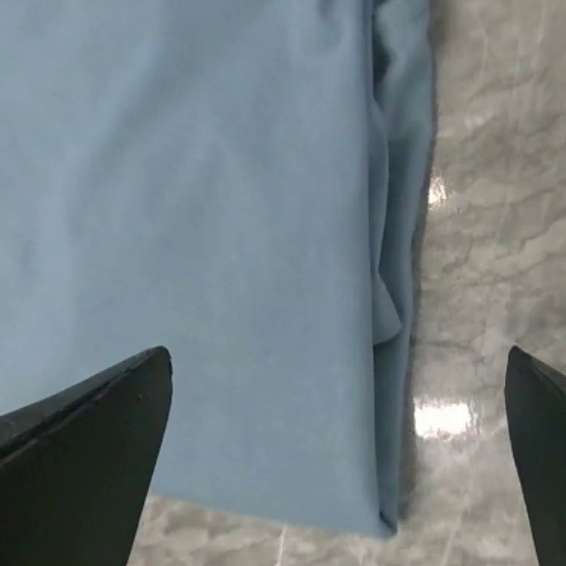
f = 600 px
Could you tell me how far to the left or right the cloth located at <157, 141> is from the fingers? left: 8.1 cm
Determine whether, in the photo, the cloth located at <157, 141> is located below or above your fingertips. above
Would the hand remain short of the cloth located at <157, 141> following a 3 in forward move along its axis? yes
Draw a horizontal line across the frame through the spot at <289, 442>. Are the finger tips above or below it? above
